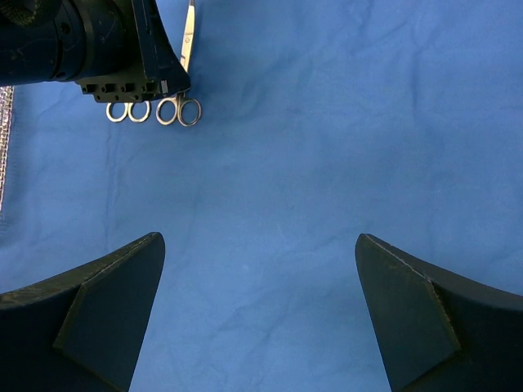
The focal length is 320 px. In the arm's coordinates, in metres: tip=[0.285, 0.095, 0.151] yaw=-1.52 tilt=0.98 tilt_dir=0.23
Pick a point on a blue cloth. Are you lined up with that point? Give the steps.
Blue cloth: at (360, 116)
Spot straight below the gripper: (297, 229)
Offset right in the image ~ 0.058 m
Offset up in the image ~ 0.102 m
Image right, in the arm's axes = (cos(yaw), sin(yaw)) = (cos(-1.52), sin(-1.52)) = (0.051, -0.999)
Image up, in the arm's axes = (-sin(yaw), cos(yaw)) = (0.999, 0.051)
Move = offset right * image right + offset up * image up = 0.058 * (0.051, -0.999) + 0.102 * (0.999, 0.051) = (0.105, -0.053) m
New position = tip + move = (0.285, 0.095) + (0.105, -0.053) = (0.390, 0.042) m
Length of the move = sqrt(0.105**2 + (-0.053)**2) = 0.118 m
Lined up (within 0.02 m)? 0.118 >= 0.02, so no
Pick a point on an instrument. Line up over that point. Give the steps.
Instrument: at (181, 101)
Spot straight below the gripper: (297, 229)
Offset right in the image ~ -0.119 m
Offset up in the image ~ 0.131 m
Image right, in the arm's axes = (cos(yaw), sin(yaw)) = (cos(-1.52), sin(-1.52)) = (0.051, -0.999)
Image up, in the arm's axes = (-sin(yaw), cos(yaw)) = (0.999, 0.051)
Move = offset right * image right + offset up * image up = -0.119 * (0.051, -0.999) + 0.131 * (0.999, 0.051) = (0.125, 0.126) m
New position = tip + move = (0.285, 0.095) + (0.125, 0.126) = (0.410, 0.221) m
Length of the move = sqrt(0.125**2 + 0.126**2) = 0.177 m
Lined up before moving (within 0.02 m)? 0.177 >= 0.02, so no
